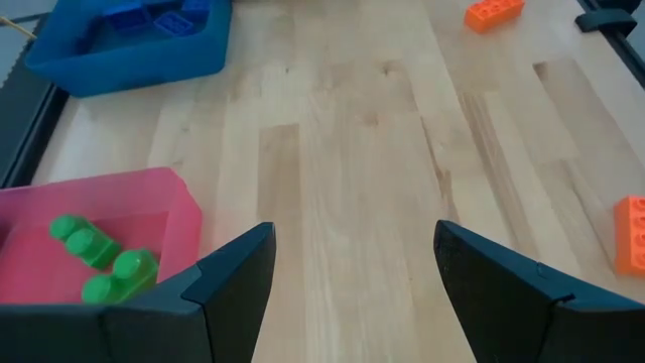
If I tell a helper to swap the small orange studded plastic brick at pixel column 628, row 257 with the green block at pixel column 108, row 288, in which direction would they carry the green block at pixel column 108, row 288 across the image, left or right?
Right.
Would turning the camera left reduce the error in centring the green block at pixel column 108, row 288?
Yes.
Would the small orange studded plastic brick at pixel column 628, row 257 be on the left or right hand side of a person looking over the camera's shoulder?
Right.
